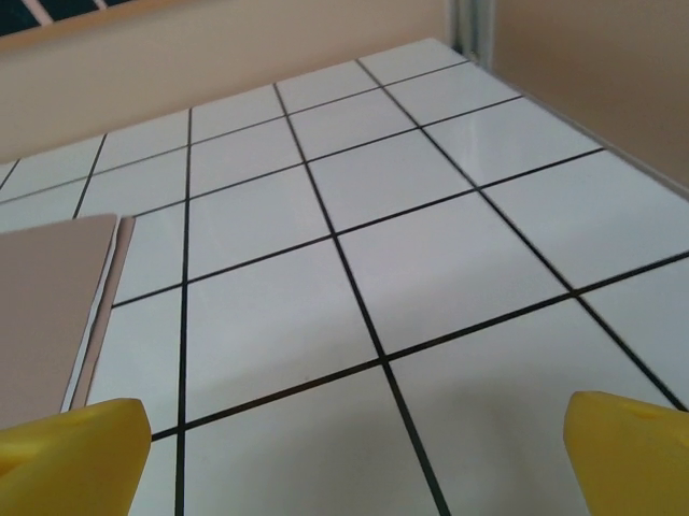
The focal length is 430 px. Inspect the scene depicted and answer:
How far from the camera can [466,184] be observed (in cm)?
28.8

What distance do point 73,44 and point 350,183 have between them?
341 mm

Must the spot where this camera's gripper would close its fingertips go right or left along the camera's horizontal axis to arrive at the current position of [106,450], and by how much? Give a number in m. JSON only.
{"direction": "left", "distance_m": 0.047}

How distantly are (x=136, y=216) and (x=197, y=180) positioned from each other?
58 millimetres

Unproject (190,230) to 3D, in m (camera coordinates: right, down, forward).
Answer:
(-0.112, -0.023, 0.309)

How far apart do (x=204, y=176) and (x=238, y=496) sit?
0.268 metres

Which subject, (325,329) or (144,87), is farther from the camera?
(144,87)

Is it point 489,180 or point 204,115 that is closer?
point 489,180

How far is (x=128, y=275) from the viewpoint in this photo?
285 mm

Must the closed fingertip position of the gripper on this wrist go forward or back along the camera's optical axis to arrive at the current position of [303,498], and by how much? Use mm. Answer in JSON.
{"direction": "forward", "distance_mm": 71}

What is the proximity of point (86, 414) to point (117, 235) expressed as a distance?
276mm

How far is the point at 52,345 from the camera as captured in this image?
248mm

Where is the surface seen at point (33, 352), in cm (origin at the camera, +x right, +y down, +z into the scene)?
(-18.2, 5.3, 24.7)

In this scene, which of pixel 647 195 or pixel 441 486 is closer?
pixel 441 486

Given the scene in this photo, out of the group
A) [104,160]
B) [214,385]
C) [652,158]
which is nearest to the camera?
[214,385]

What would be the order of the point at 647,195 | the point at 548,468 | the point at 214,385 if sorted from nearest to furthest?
the point at 548,468 < the point at 214,385 < the point at 647,195

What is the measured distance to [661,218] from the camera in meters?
0.232

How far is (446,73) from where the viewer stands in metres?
0.422

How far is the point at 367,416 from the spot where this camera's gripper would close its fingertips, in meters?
0.096

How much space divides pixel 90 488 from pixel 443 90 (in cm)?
40.2

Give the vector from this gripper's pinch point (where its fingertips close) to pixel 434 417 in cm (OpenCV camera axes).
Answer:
(3.6, 3.0, 8.4)

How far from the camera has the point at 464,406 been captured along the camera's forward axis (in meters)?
0.178

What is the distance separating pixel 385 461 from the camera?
0.168m

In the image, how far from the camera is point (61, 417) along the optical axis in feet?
0.265

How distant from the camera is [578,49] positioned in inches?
14.54

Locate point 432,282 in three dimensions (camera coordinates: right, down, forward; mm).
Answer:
(48, 11, 231)

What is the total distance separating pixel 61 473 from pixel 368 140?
0.324 metres
